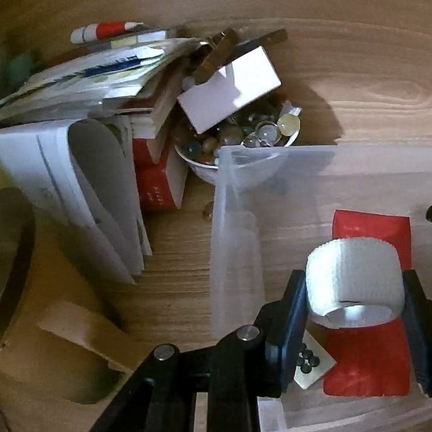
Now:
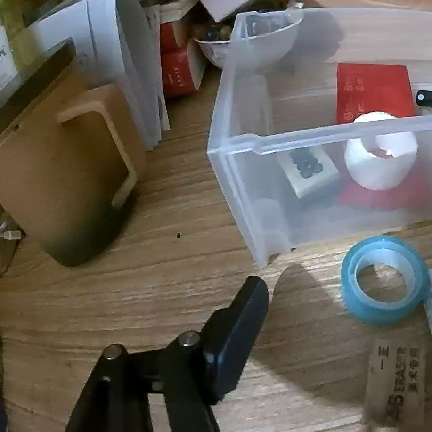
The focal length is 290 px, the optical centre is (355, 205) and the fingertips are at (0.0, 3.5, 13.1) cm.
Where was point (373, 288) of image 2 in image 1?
out of view
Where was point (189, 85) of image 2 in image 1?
[170, 204]
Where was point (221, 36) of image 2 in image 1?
[204, 152]
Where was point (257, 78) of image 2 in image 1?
[245, 215]
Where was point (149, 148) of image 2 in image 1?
[131, 281]
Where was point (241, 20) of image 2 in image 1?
[227, 156]
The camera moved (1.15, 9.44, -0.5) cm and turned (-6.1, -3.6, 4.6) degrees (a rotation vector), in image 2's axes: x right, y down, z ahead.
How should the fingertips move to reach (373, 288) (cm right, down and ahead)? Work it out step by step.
Same point in image 1: out of view, so can't triangulate
Depth by eye ≈ 13.7 cm
Right of the camera = (x - centre x) * depth / focal length = (373 - 355) * 13.7 / 290 = 0.9 cm
Down from the camera = (y - centre y) * depth / focal length = (288 - 205) * 13.7 / 290 = 3.9 cm
Offset = (right, down, depth) - fingertips = (0.9, 3.9, 13.7) - (0.0, 3.5, 13.1) = (0.9, 0.4, 0.6) cm
Would the fingertips close on that exact spot? yes
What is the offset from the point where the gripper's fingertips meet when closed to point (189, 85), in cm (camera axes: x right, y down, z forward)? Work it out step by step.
Same point in image 1: (170, 204)
Lens distortion: too large to triangulate
Depth by eye ≈ 20.9 cm
Right of the camera ≈ -14.6 cm
Down from the camera ≈ -10.6 cm
Offset = (right, down, depth) - fingertips = (-14.6, -10.6, 20.9) - (0.0, 3.5, 13.1) = (-14.6, -14.1, 7.8) cm
Would the fingertips close on that exact spot? no
